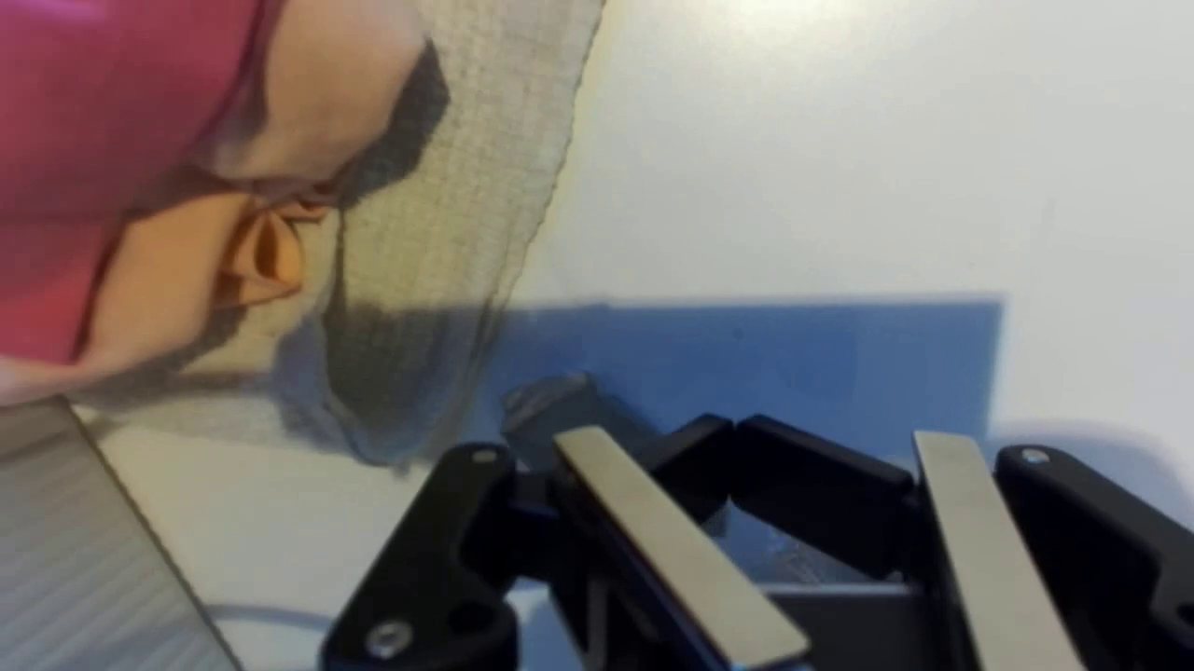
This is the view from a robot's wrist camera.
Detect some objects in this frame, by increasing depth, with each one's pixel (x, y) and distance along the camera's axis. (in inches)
1. pink cloth: [100, 99], 4.5 in
2. orange cloth: [328, 76], 5.2 in
3. beige cloth: [385, 337], 7.1 in
4. gray ribbed panel: [85, 585], 7.7 in

